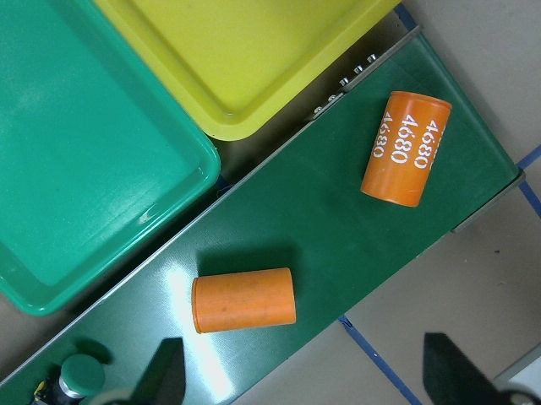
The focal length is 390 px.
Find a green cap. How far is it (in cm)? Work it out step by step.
Location: (81, 373)
Edge pixels: (63, 364), (102, 384)
Apparent size = sqrt((102 - 63)^2 + (384 - 364)^2) = 44 px
True size: about 3.8 cm
Distance from the camera = focal length * true size / apparent size = 390 * 3.8 / 44 = 33.7 cm
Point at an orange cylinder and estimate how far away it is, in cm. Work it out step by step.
Location: (414, 121)
Edge pixels: (387, 200), (423, 94)
Apparent size = sqrt((423 - 387)^2 + (200 - 94)^2) = 112 px
True size: about 8.3 cm
Distance from the camera = focal length * true size / apparent size = 390 * 8.3 / 112 = 28.9 cm
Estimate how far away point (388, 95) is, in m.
0.318
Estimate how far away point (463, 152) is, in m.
0.330
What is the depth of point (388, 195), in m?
0.305
